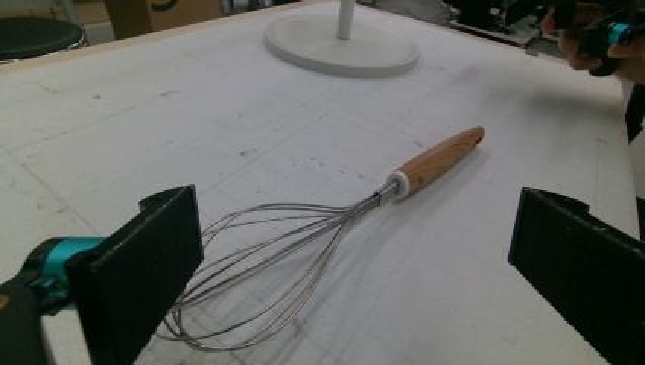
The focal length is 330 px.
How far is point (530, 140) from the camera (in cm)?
31.4
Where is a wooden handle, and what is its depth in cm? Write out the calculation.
Pixel: (435, 161)
Edge pixels: (434, 146), (450, 169)
Size in the image = √((450 - 434)² + (169 - 146)²) = 28 px
Real size ≈ 2.1 cm
Distance = focal length · real size / size in the image = 330 · 2.1 / 28 = 24.8 cm
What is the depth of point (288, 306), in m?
0.160
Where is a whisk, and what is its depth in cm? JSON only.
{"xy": [308, 242], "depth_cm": 19.2}
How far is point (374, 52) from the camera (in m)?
0.419
